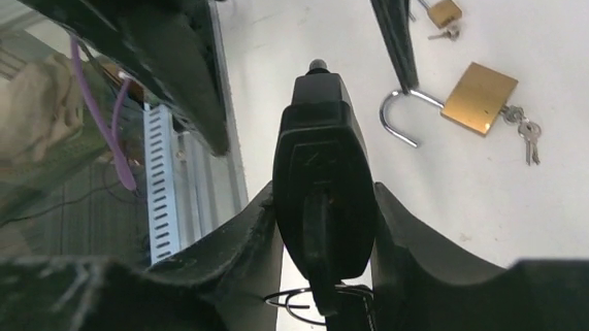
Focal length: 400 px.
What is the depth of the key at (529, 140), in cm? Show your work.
Actual size ≈ 4.2 cm
Endpoints: (529, 122), (529, 164)
Size in the image = 164 - 122 = 42 px
Distance = focal length × actual size / size in the image = 400 × 4.2 / 42 = 40.0 cm
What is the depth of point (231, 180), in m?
0.461
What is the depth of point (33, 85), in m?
0.854
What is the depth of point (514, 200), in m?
0.372
